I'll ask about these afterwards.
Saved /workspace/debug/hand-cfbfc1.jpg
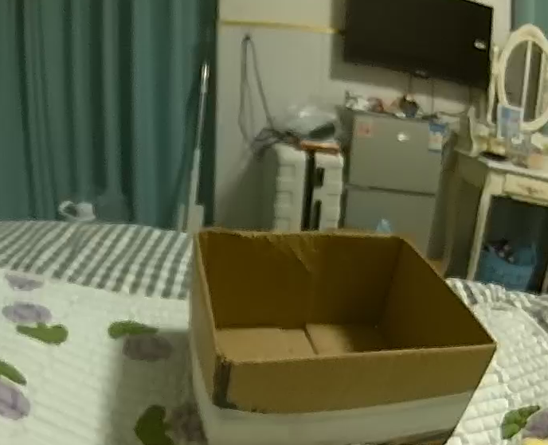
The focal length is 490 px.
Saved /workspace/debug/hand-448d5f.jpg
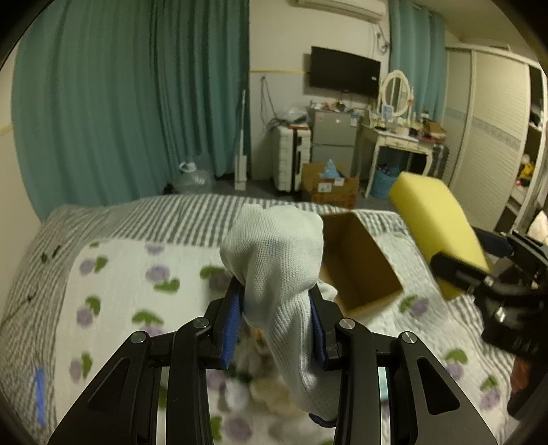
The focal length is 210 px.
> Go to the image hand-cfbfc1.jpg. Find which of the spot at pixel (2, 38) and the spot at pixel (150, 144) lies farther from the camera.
The spot at pixel (150, 144)
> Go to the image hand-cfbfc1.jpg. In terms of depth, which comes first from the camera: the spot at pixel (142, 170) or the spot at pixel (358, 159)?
The spot at pixel (358, 159)
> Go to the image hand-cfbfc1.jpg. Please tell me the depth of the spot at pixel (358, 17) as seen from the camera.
2.04 meters
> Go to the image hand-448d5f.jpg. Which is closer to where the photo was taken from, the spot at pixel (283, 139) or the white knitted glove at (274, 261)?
The white knitted glove at (274, 261)
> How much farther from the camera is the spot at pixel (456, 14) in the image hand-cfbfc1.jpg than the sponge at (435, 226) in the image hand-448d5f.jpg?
1.94 meters
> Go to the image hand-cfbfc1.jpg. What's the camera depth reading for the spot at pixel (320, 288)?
0.49 meters
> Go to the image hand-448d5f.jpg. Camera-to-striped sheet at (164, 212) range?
0.50 meters
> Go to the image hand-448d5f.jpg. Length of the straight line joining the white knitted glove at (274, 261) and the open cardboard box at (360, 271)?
0.32 meters
